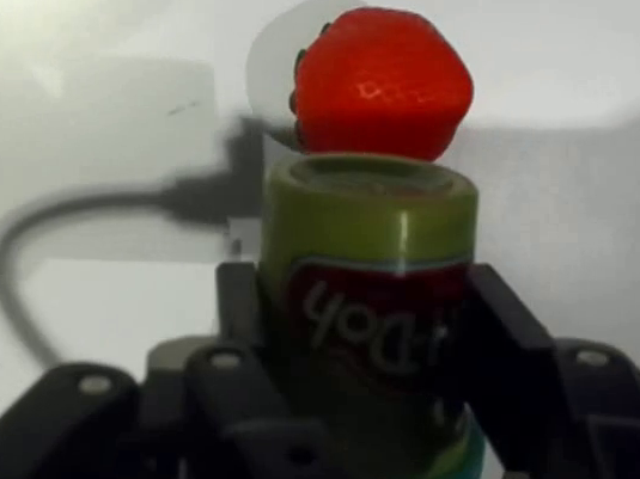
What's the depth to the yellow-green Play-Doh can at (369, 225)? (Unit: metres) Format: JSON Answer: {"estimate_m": 0.145}
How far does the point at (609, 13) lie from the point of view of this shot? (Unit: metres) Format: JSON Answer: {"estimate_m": 0.266}
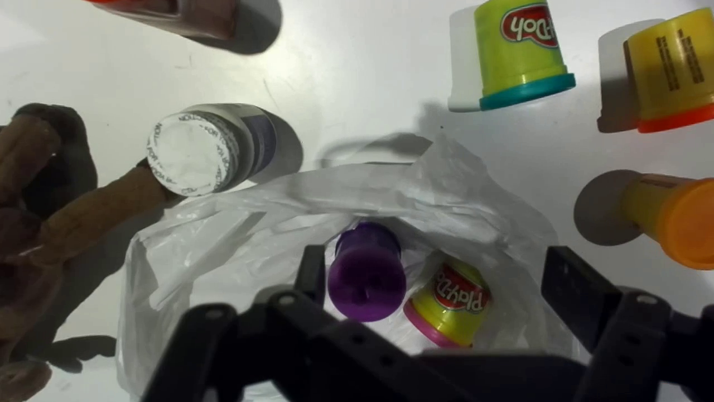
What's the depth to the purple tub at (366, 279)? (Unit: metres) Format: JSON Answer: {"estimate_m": 0.230}
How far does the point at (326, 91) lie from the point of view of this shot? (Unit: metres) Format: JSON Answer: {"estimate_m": 0.263}
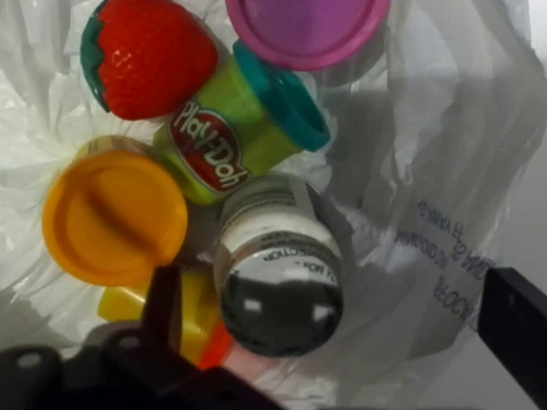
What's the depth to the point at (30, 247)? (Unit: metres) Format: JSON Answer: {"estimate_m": 0.251}
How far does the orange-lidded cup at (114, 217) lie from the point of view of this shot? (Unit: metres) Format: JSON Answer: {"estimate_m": 0.197}
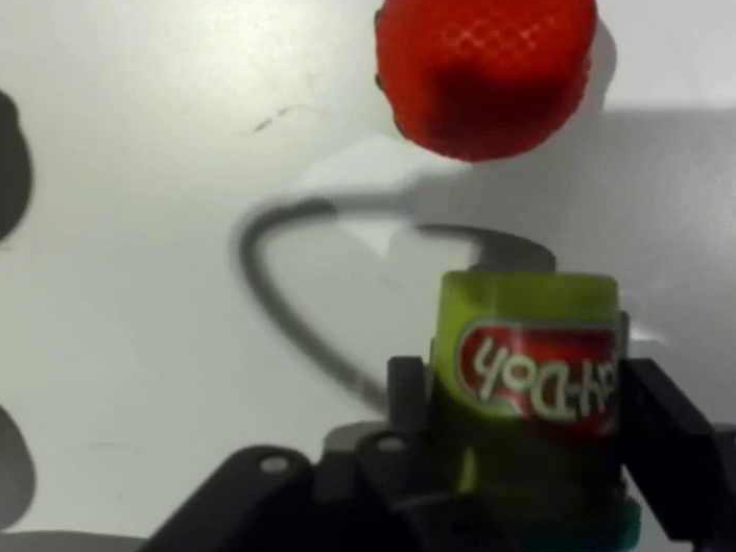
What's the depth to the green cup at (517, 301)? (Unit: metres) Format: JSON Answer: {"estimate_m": 0.144}
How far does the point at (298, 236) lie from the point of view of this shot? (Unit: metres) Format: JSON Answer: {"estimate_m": 0.197}
